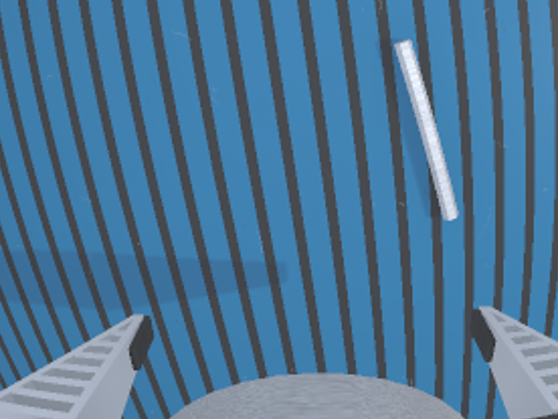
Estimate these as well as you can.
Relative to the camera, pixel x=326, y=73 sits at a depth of 7.0 in.
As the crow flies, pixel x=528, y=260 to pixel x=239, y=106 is 5.4 in.
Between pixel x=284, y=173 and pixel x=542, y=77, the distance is 4.2 in.
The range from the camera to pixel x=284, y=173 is 7.6 in.
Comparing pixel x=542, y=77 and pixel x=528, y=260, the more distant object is pixel x=528, y=260.
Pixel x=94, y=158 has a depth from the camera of 7.7 in.
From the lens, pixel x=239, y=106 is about 7.2 in away.
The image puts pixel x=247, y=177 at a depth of 7.6 in.
